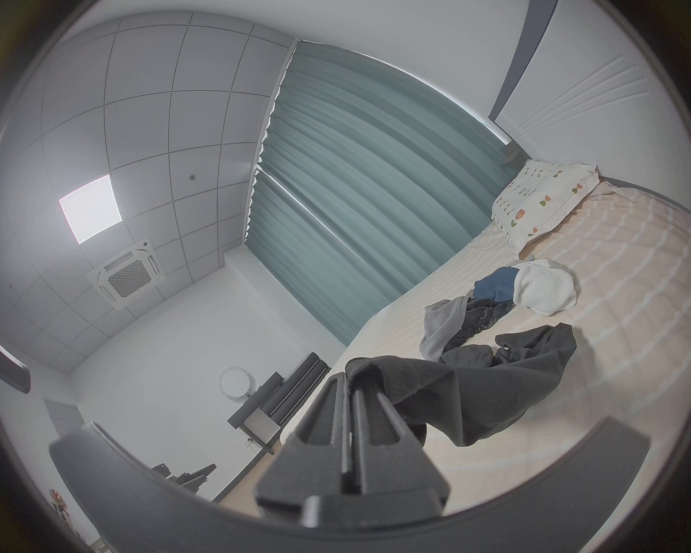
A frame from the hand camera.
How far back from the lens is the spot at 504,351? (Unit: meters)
0.311

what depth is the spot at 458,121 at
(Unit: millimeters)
1006

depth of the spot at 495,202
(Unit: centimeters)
85.6

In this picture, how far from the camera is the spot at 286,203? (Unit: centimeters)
229.1

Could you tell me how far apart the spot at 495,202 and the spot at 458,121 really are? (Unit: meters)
0.756

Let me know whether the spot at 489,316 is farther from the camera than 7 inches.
Yes.

